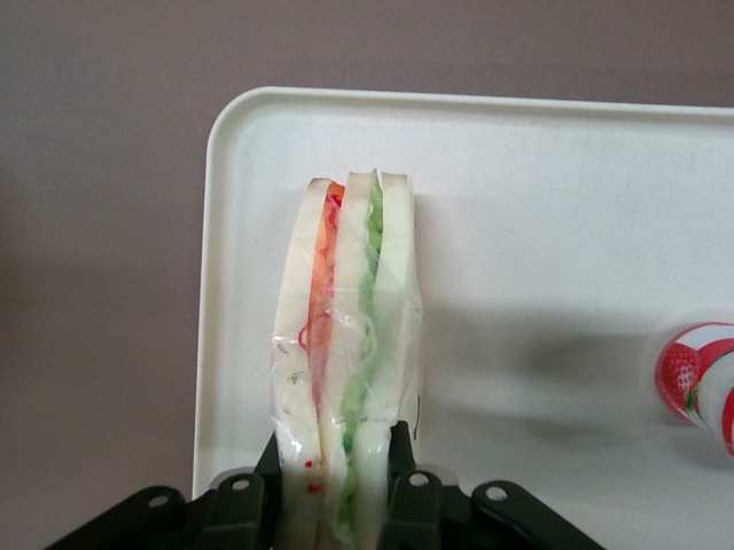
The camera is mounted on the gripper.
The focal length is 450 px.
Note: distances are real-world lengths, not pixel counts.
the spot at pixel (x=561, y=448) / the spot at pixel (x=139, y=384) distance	9.4 inches
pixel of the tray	(x=516, y=195)
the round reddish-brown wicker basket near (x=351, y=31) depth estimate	round reddish-brown wicker basket not found
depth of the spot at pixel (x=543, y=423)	8.7 inches
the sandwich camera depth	6.0 inches
